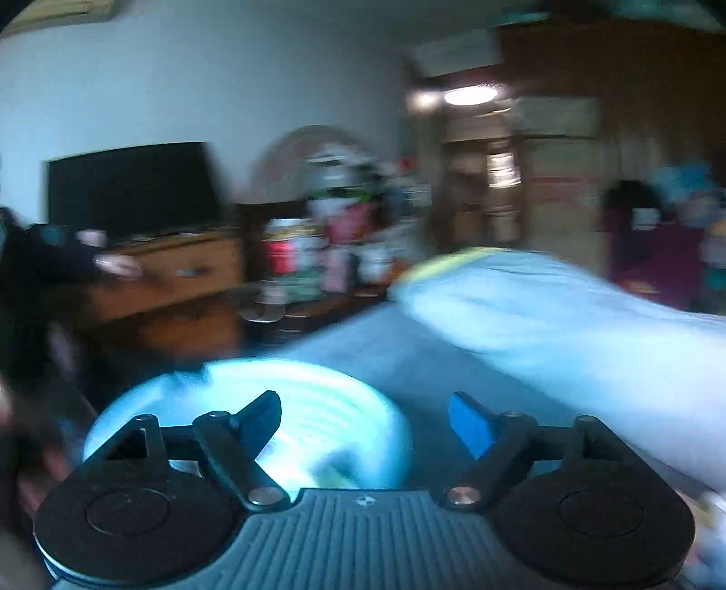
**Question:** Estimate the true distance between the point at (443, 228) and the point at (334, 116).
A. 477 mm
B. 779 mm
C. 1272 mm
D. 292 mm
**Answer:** C. 1272 mm

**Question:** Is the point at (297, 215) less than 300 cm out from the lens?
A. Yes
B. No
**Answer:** A. Yes

